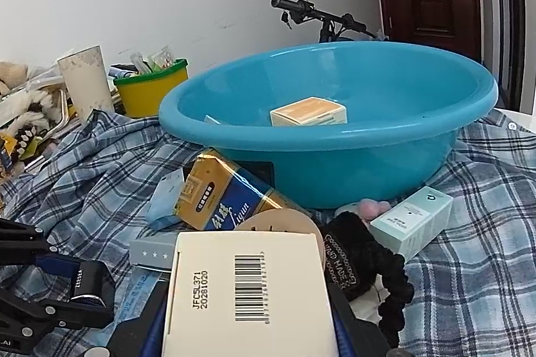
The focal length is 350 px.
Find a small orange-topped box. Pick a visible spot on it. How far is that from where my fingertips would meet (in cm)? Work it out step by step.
Where the fingertips would meet: pixel (245, 297), depth ≈ 12.9 cm
Small orange-topped box: pixel (310, 109), depth ≈ 34.1 cm
Ahead = object depth - fingertip depth = 34.1 - 12.9 = 21.2 cm
Right of the fingertips ≈ 6.8 cm
Down from the fingertips ≈ -13.2 cm
Total distance = √(ahead² + right² + down²) = √(21.2² + 6.8² + (-13.2)²) = 25.9 cm
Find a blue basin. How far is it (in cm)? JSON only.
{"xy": [329, 129], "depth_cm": 20.0}
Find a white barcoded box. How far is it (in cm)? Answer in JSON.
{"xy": [251, 309], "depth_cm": 9.9}
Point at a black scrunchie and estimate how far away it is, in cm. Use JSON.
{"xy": [363, 270], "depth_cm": 18.0}
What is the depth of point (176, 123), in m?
0.270
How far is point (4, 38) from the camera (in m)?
0.588
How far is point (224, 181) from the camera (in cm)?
23.0
